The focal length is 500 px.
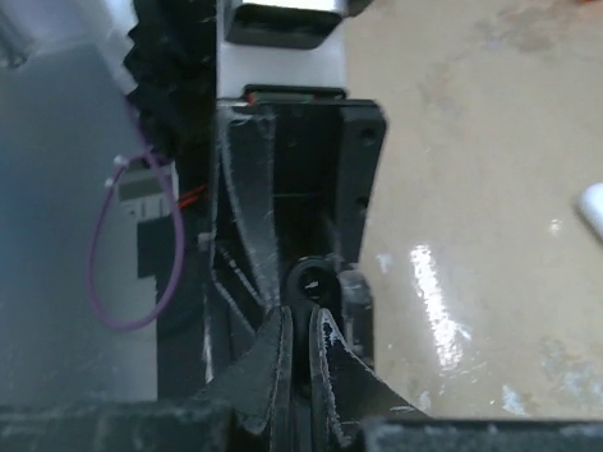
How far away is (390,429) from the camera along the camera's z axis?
1.27 inches

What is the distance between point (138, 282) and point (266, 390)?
1.418 feet

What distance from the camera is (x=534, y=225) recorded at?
1.519ft

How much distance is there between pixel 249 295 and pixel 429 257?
0.266 metres

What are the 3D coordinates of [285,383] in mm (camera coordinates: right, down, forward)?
(-3, 28, 87)

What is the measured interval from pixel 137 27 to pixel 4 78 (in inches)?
18.42

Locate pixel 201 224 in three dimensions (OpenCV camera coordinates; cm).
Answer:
(-9.9, -0.2, 50.0)

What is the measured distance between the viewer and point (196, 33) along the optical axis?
10.53 inches

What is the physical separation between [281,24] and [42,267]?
0.425m

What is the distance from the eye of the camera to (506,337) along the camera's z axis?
1.359 feet

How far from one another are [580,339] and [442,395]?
0.408 feet

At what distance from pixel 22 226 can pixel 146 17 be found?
0.363 metres

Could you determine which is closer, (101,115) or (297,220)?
(297,220)

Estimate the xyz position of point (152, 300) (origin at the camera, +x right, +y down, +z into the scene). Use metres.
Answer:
(-0.141, 0.071, 0.474)

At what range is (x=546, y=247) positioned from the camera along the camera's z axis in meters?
0.450

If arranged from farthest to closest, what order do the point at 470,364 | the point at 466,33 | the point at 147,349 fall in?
the point at 466,33 > the point at 147,349 > the point at 470,364

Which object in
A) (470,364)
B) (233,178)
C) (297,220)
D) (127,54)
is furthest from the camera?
(470,364)

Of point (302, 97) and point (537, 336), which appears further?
point (537, 336)

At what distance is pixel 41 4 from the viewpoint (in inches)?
26.19

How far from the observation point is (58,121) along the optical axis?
2.028 feet

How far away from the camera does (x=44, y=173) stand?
57.7 centimetres

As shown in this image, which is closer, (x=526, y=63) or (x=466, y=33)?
(x=526, y=63)

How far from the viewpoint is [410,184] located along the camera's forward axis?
50.6cm
